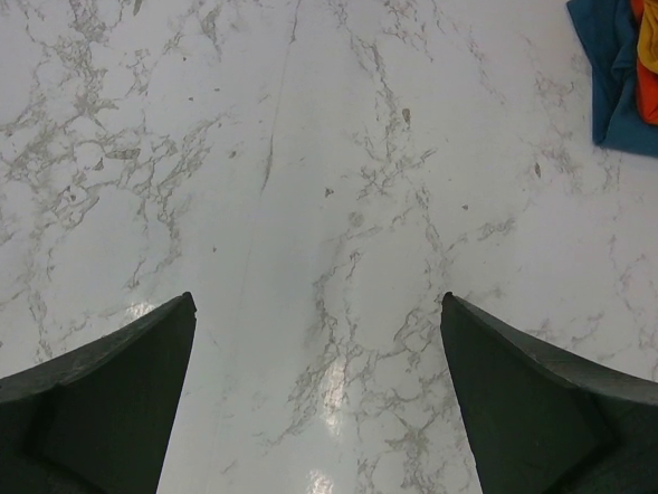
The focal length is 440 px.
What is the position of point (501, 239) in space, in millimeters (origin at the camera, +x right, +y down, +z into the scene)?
(148, -6, 377)

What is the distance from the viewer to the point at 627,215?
0.399m

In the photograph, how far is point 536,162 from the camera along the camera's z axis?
395mm

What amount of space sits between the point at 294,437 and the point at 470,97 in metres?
0.327

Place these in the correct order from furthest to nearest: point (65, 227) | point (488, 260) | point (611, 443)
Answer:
point (488, 260) > point (65, 227) > point (611, 443)

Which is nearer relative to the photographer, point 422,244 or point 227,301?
point 227,301

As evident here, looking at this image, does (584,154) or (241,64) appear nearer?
(241,64)

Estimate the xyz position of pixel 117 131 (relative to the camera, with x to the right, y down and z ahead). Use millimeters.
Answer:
(-170, -93, 347)

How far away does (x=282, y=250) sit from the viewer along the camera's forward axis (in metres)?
0.349

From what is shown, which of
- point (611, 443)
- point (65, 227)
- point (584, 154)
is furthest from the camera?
point (584, 154)

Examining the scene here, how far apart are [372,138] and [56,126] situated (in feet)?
0.844

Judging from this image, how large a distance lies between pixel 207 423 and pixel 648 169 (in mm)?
449

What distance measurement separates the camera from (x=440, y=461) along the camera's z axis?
0.337m

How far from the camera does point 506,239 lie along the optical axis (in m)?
0.378

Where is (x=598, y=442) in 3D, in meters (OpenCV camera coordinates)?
(0.041, 0.030, 0.067)

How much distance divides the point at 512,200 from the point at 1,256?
0.414m

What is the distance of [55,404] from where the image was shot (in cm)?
7.2

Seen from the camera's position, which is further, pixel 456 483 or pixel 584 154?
pixel 584 154

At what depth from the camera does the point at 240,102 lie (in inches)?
14.42

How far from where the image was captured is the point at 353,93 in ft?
1.253

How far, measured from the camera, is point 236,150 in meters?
0.358

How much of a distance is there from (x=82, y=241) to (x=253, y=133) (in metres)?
0.159
